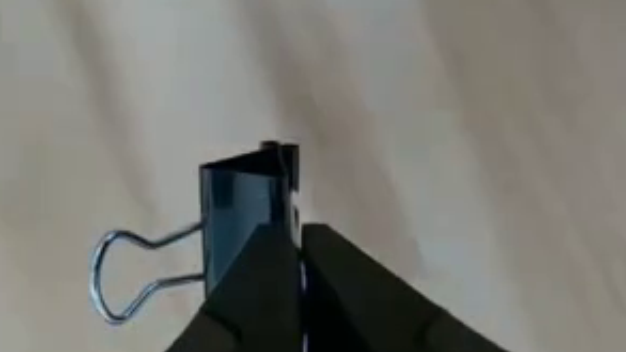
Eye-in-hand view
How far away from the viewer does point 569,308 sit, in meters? 0.189
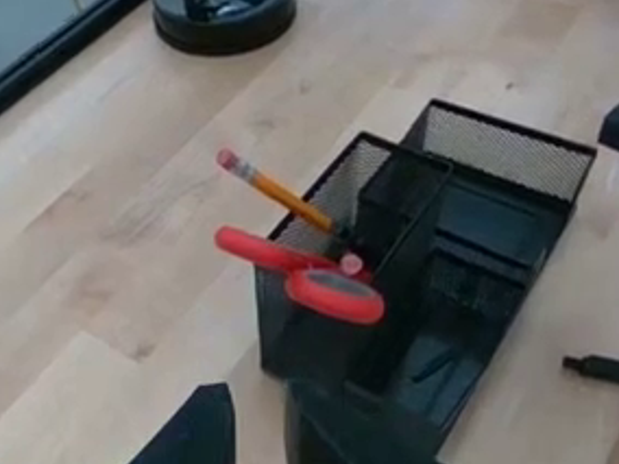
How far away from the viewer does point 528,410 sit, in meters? 0.389
